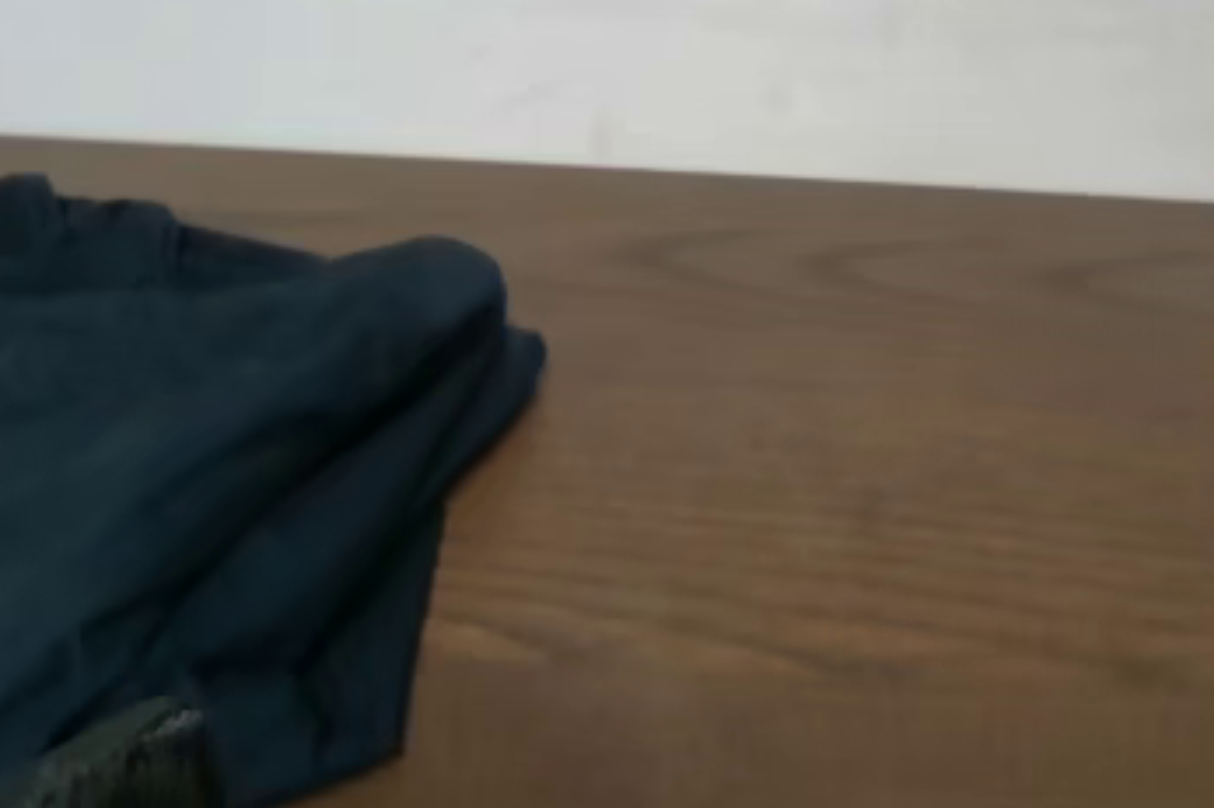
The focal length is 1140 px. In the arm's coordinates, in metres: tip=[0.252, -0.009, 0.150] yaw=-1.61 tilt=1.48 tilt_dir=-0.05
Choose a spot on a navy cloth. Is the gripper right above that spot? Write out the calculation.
Navy cloth: at (57, 438)
Spot straight below the gripper: below the picture
Error right in the picture ≈ -0.178 m
Error up in the picture ≈ 0.182 m
Picture right, in the arm's axes = (cos(yaw), sin(yaw)) = (cos(-1.61), sin(-1.61)) = (-0.039, -0.999)
Picture up, in the arm's axes = (-sin(yaw), cos(yaw)) = (0.999, -0.039)
Move = error right · picture right + error up · picture up = -0.178 · (-0.039, -0.999) + 0.182 · (0.999, -0.039) = (0.189, 0.171) m
Goal = tip + move = (0.252, -0.009) + (0.189, 0.171) = (0.441, 0.162) m
Distance to move = √(0.189² + 0.171²) = 0.255 m
Lined up (within 0.02 m)? 0.255 ≥ 0.02, so no
